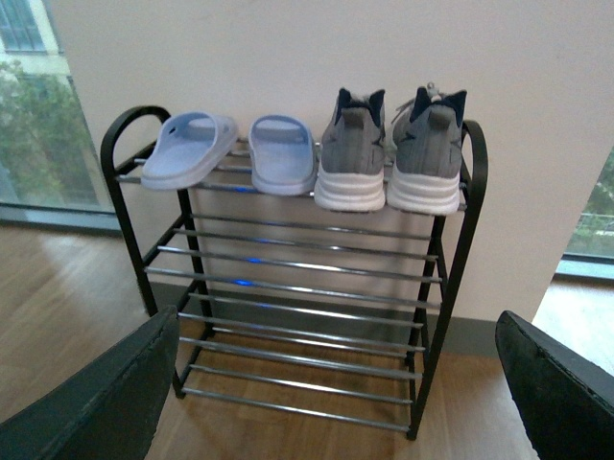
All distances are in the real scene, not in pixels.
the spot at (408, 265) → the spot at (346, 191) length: 373 mm
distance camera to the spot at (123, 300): 1193 mm
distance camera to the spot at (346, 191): 442 mm
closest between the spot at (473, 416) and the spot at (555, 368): the spot at (555, 368)
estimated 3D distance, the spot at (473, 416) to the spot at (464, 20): 735 mm
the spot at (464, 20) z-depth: 499 mm
